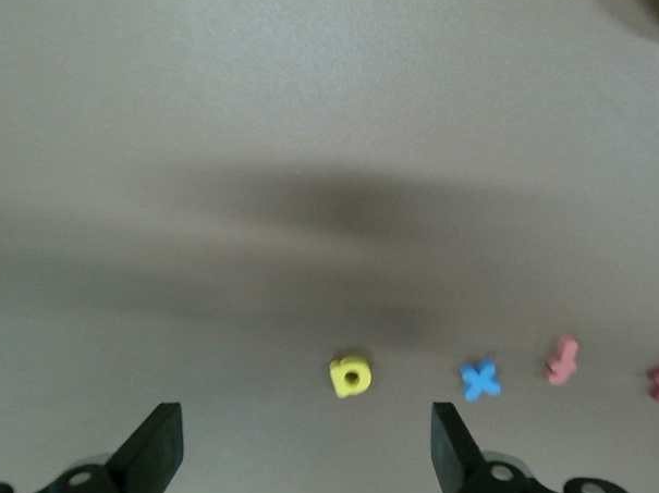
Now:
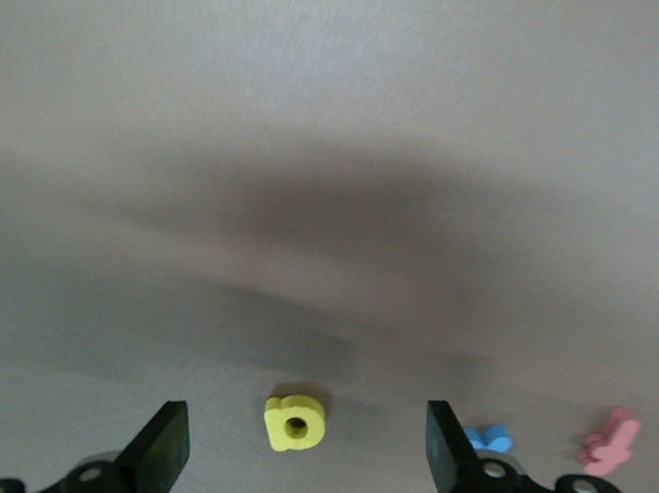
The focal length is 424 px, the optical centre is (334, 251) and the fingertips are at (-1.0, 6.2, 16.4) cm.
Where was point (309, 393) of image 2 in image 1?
[358, 354]
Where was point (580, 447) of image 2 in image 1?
[543, 367]
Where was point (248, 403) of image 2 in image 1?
[318, 366]
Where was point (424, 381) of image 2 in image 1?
[433, 334]
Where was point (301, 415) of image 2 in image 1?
[354, 370]
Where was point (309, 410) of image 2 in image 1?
[360, 366]
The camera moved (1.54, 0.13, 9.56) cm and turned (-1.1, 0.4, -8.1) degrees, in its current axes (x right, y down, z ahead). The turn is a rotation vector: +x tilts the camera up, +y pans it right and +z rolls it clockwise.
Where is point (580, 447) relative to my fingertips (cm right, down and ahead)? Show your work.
Match in image 1: (543, 367)
Lens distortion: small
With the camera's turn undone = (543, 367) rotated by (1.1, -0.4, 8.1) degrees = (521, 386)
Parallax in y = 386 - 447 = -61 px
Pixels from centre = 386 - 251 = 135 px
Depth = (focal length * move down - pixels from centre * move ahead) / parallax = (424 * 0.13 - 135 * 9.56) / (-61) = (55.12 - 1290.6) / (-61) = -1235.48 / (-61) = 20.3 cm
Right of the camera ≈ 12.0 cm
Down from the camera ≈ 9.5 cm
Offset = (right, down, depth) - fingertips = (12.0, 9.5, 20.3) - (-1.0, 6.2, 16.4) = (13.0, 3.3, 3.9) cm
Is that point where the fingertips would close? no
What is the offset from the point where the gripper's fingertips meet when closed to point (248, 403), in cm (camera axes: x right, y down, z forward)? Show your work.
Match in image 1: (318, 366)
Lens distortion: small
With the camera's turn undone = (318, 366) rotated by (1.1, -0.4, 8.1) degrees = (300, 354)
Parallax in x = 300 - 248 = 52 px
Pixels from centre = 300 - 334 = -34 px
Depth = (focal length * move right - pixels from centre * move ahead) / parallax = (424 * 1.54 - (-34) * 9.56) / 52 = (652.96 - (-325.04)) / 52 = 978 / 52 = 18.8 cm
Right of the camera = (x - centre x) * depth / focal length = (248 - 334) * 18.8 / 424 = -3.8 cm
Down from the camera = (y - centre y) * depth / focal length = (403 - 251) * 18.8 / 424 = 6.7 cm
Offset = (right, down, depth) - fingertips = (-3.8, 6.7, 18.8) - (-1.0, 6.2, 16.4) = (-2.8, 0.5, 2.4) cm
Is that point where the fingertips would close? no
